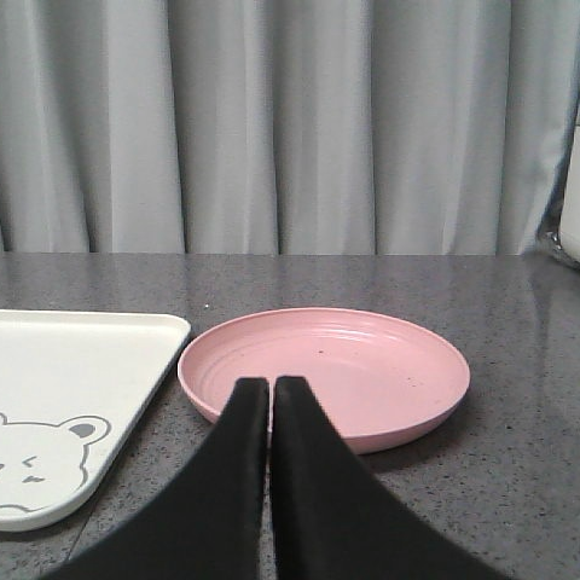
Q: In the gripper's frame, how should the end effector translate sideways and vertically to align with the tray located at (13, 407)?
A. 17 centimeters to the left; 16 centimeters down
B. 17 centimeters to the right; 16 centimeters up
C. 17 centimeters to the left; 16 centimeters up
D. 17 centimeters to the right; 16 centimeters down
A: A
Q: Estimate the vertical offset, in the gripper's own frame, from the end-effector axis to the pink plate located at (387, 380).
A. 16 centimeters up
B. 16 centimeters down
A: B
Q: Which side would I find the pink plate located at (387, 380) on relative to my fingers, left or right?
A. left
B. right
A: B
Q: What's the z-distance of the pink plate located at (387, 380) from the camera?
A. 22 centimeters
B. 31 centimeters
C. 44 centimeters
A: C
